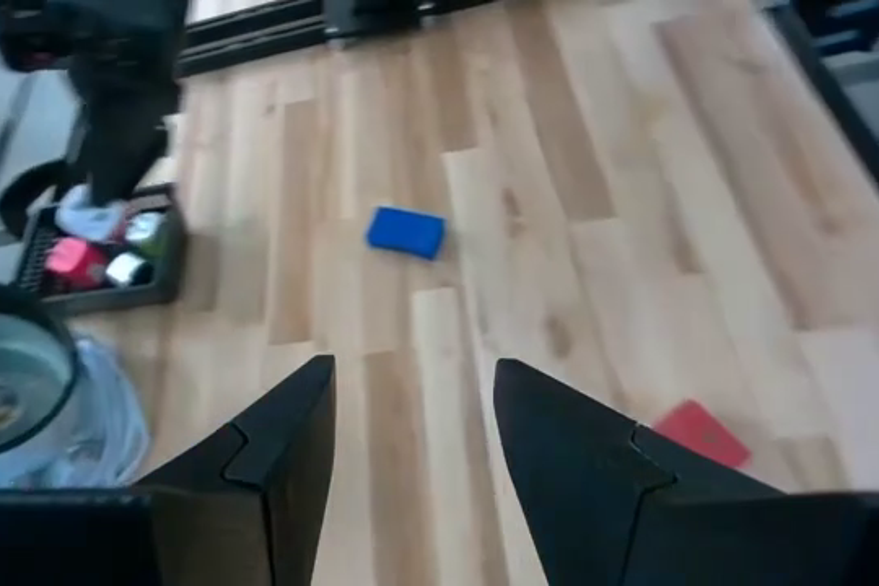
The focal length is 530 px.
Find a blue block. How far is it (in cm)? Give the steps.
Pixel: (407, 230)
Edges: (372, 224), (442, 240)
Size in pixels = sqrt((442 - 372)^2 + (240 - 224)^2) = 72 px
Real size ≈ 6.3 cm
Depth = focal length * real size / size in pixels = 530 * 6.3 / 72 = 46.4 cm
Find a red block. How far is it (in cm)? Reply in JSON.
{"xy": [689, 425], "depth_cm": 32.7}
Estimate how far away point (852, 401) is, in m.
0.336
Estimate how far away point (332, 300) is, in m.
0.457
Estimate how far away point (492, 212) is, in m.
0.461
